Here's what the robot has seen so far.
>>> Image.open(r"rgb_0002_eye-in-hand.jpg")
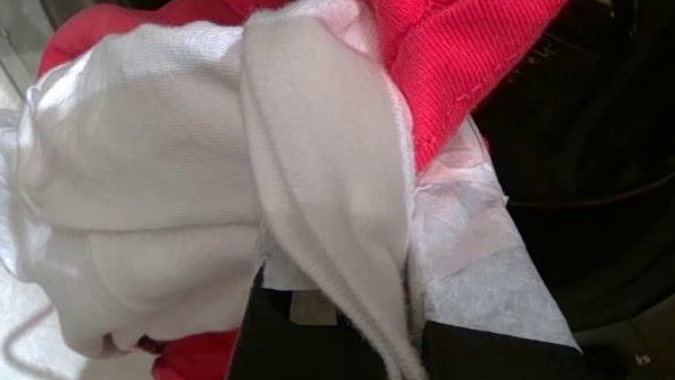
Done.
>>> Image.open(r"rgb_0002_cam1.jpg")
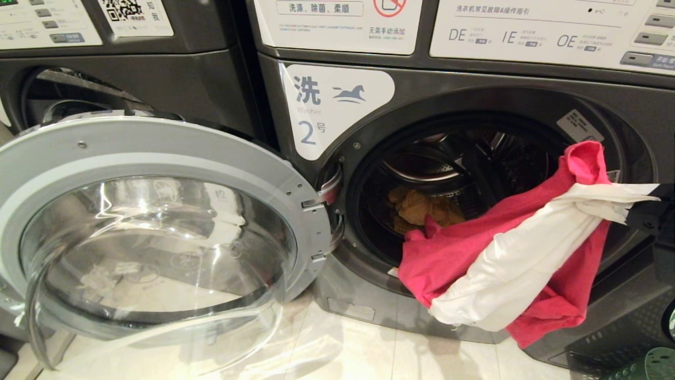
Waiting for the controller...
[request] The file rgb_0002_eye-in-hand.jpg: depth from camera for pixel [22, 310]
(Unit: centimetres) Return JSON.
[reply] {"estimate_cm": 82.5}
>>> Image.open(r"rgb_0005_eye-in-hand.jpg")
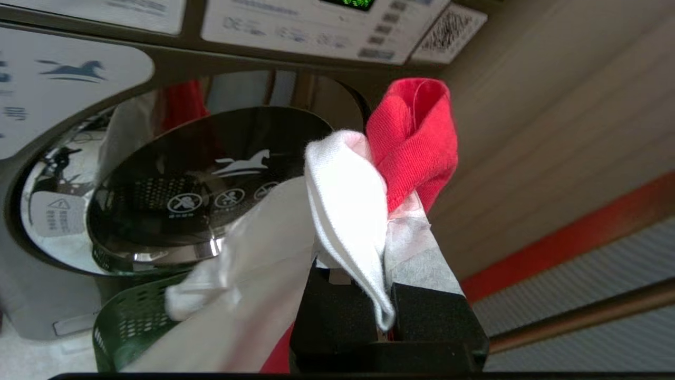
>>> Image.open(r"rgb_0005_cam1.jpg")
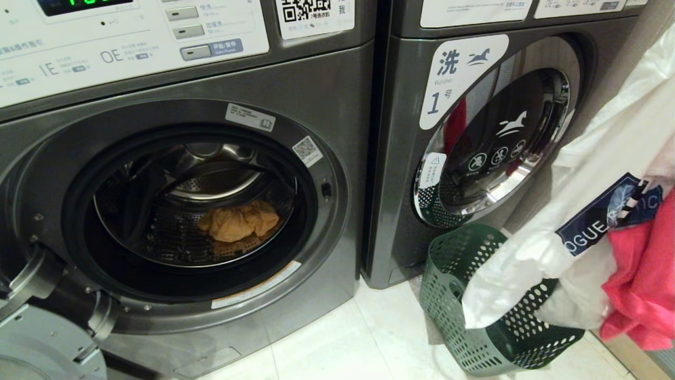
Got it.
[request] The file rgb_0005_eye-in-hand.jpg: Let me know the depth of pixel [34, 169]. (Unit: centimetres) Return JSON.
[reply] {"estimate_cm": 34.9}
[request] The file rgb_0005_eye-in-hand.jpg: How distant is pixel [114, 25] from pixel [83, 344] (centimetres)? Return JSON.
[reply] {"estimate_cm": 91.1}
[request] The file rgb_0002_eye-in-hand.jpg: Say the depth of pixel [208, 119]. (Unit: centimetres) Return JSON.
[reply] {"estimate_cm": 12.4}
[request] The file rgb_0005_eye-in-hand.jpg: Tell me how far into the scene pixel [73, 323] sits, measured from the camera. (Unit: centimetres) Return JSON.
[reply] {"estimate_cm": 75.5}
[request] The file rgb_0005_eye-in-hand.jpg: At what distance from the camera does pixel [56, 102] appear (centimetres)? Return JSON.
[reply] {"estimate_cm": 29.5}
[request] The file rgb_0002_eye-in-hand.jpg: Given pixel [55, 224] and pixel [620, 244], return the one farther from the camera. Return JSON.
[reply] {"estimate": "pixel [620, 244]"}
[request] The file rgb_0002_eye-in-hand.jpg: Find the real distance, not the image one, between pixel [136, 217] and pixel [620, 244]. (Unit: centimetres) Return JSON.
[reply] {"estimate_cm": 27.4}
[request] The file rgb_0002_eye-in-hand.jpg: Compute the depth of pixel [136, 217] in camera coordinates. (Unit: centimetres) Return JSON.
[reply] {"estimate_cm": 15.3}
